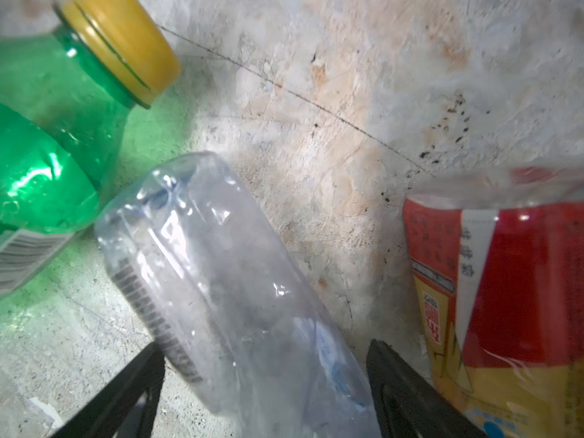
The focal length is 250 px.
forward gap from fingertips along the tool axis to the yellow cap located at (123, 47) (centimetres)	2.2
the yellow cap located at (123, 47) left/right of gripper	left
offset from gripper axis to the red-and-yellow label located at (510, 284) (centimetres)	right by 7.7 and up by 3.7
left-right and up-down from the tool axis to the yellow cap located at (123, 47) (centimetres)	left by 4.1 and up by 9.7
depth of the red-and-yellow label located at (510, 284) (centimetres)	7.6
